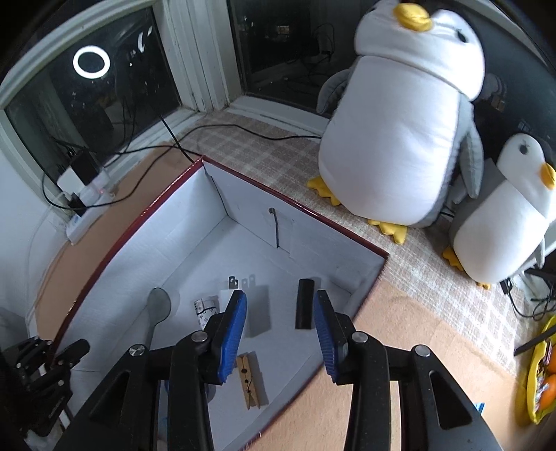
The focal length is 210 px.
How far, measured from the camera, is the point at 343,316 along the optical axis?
91 millimetres

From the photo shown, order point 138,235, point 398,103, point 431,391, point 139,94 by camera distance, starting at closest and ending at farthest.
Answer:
point 431,391 < point 398,103 < point 138,235 < point 139,94

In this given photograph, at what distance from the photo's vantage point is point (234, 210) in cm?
24.8

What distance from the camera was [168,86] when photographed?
356mm

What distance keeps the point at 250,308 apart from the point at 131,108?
0.479 m

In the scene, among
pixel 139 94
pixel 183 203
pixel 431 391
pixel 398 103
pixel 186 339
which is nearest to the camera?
pixel 431 391

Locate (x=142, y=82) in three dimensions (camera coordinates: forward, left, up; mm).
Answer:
(298, 296, 345)

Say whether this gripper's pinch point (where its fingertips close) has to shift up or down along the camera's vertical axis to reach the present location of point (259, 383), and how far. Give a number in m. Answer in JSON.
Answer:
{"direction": "down", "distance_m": 0.105}

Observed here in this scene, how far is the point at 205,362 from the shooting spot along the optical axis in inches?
2.57

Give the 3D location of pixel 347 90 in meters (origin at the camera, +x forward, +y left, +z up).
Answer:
(0.175, -0.072, 0.157)

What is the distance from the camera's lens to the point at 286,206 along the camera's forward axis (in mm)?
163

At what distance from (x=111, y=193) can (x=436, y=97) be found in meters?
0.510

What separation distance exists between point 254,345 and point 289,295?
0.210ft

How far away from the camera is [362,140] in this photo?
0.184m

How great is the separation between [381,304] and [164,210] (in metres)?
0.244

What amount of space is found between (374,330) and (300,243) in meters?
0.123

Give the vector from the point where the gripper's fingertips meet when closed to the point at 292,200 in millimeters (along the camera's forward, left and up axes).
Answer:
(28, -9, 66)

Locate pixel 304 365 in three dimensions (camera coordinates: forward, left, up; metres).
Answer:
(0.184, -0.025, -0.122)

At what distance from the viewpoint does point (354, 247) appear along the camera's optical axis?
0.147 meters

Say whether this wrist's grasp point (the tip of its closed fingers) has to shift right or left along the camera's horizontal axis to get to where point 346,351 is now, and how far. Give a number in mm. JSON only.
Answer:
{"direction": "right", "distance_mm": 24}

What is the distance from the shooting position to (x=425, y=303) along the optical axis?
0.207 meters

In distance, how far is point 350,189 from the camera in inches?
9.07

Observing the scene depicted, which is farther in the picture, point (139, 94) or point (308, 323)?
point (139, 94)

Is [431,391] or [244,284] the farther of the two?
[244,284]

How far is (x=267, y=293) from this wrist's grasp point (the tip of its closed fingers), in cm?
10.0

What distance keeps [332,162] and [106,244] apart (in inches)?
14.39

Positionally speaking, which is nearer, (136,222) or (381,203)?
(136,222)
